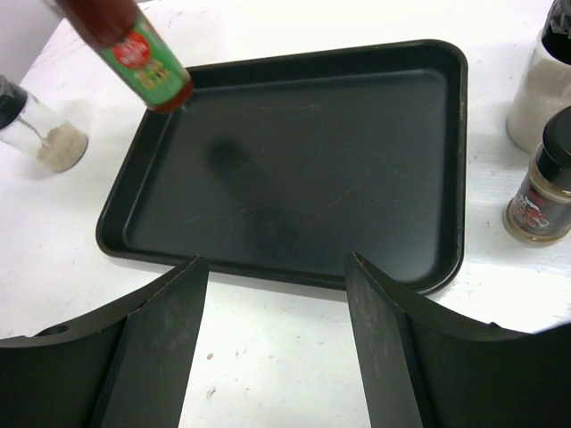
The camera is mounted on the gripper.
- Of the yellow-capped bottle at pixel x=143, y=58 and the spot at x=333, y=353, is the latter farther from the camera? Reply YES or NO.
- NO.
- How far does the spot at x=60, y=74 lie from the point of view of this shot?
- About 571 mm.
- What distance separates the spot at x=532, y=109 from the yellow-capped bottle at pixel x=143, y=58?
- About 305 mm.
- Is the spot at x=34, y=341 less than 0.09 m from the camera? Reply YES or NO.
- YES.
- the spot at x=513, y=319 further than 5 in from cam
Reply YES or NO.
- YES.
